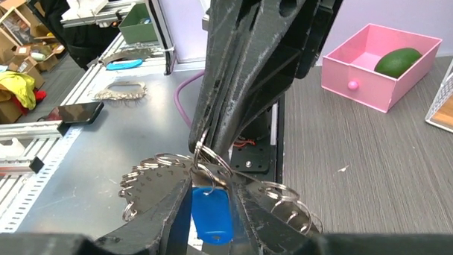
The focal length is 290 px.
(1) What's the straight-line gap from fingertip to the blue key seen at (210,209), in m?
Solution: about 0.017 m
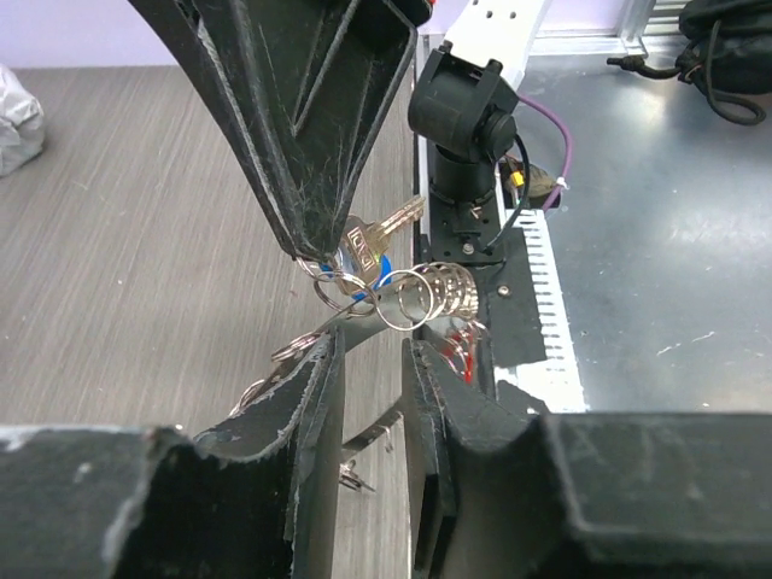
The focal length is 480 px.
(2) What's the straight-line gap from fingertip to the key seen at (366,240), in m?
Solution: about 0.039 m
